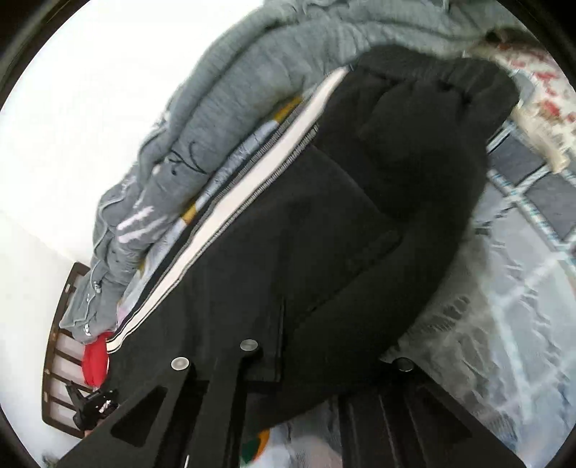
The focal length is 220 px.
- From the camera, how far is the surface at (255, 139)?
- That's 30.0 cm.
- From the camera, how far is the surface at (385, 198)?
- That's 11.4 cm.
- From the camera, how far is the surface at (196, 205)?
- That's 36.0 cm.
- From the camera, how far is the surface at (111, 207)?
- That's 40.3 cm.
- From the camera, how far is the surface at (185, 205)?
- That's 36.9 cm.
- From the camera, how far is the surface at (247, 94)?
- That's 24.0 cm.
